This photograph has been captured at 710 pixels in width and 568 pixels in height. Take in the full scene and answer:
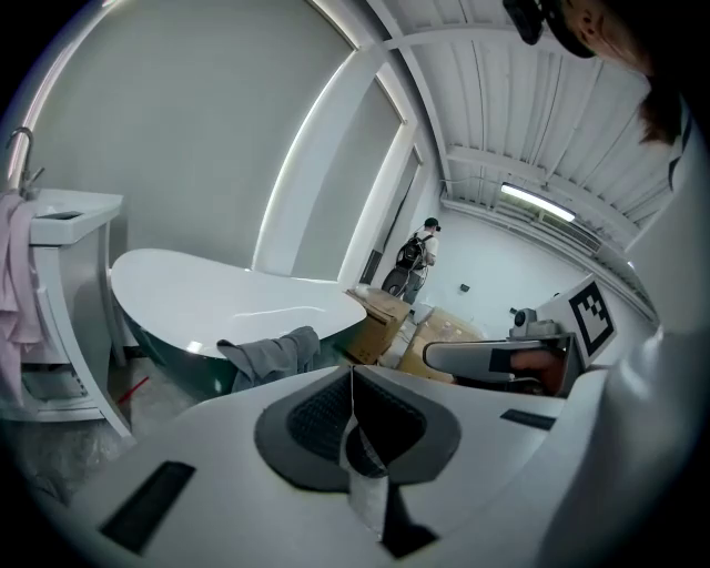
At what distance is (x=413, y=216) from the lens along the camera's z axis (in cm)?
224.5

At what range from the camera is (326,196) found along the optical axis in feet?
4.130

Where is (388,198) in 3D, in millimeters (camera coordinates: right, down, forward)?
(391, -897, 1591)

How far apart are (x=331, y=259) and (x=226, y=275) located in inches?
40.19

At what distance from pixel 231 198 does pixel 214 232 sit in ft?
0.734

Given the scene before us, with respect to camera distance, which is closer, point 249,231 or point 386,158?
point 249,231

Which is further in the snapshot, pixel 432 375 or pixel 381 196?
pixel 381 196

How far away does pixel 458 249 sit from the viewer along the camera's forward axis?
299.9 cm

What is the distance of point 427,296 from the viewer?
3.305 metres

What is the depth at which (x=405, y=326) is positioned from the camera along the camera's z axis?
2.593 metres

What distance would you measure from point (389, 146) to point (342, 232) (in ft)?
3.755

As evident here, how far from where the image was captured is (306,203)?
3.353 ft

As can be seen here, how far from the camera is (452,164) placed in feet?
7.097

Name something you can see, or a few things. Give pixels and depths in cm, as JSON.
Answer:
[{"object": "cloth", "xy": [273, 353], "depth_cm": 32.8}]

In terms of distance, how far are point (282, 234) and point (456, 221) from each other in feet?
11.292

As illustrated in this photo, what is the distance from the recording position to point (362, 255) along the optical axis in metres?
1.732

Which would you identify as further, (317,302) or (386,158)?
(386,158)

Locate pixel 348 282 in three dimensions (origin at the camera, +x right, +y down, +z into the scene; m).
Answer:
(-0.023, -0.025, 1.810)
